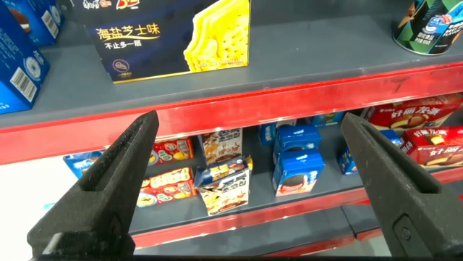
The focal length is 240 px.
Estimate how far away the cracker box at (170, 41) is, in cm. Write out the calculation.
True size: about 16.0 cm
Edges: (92, 41), (248, 41)
Size in the image = 248 - 92 = 156 px
Depth = focal length * true size / size in the image = 240 * 16.0 / 156 = 24.6 cm
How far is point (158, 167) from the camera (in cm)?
64.0
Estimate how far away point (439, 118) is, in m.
0.670
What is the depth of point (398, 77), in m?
0.277
